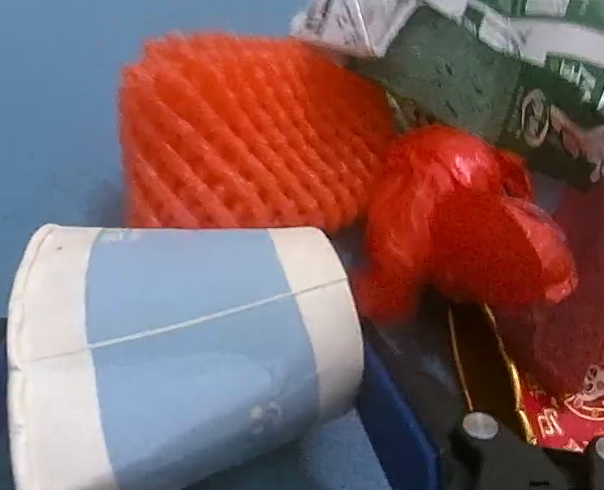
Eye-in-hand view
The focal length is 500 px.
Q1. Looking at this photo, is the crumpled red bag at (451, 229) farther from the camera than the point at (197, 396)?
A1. yes

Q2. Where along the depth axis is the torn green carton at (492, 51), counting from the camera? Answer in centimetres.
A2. 16.5 centimetres

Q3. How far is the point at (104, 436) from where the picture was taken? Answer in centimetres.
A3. 8.7 centimetres

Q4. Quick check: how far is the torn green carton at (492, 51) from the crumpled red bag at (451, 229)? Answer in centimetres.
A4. 7.7 centimetres

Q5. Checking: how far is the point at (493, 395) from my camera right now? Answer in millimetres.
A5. 149 millimetres

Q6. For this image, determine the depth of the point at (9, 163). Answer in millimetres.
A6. 184 millimetres

